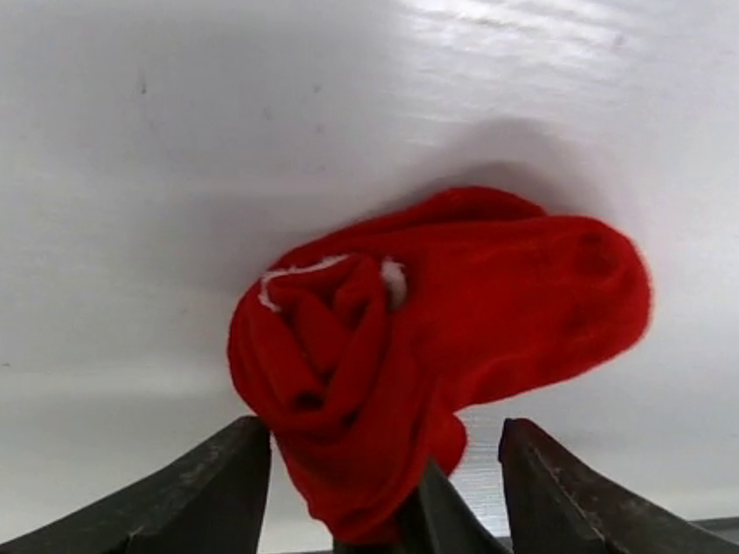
<question>Sideways adjustment for the red sock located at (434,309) in centimetres? Roughly is fine. Number only. Positive means left.</question>
<answer>-1</answer>
<question>How far ahead of the fingertips, along the approach axis, is the red sock in centimetres? Roughly is fine. Number only.</question>
<answer>2</answer>
